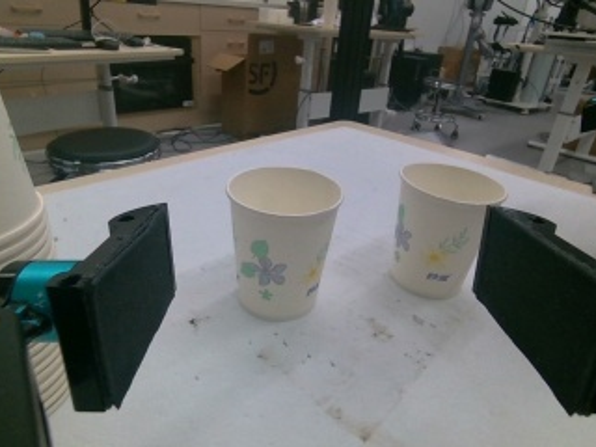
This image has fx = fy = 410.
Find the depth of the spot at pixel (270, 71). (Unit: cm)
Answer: Approximately 264.8 cm.
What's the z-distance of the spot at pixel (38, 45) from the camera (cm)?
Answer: Approximately 132.4 cm.
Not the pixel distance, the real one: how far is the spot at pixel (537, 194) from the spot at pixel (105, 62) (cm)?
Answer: Approximately 137.8 cm.
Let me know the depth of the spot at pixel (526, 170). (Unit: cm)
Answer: Approximately 60.1 cm.
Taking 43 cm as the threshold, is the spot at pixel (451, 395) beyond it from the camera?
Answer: Nope.
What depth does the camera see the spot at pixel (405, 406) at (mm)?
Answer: Approximately 208 mm.
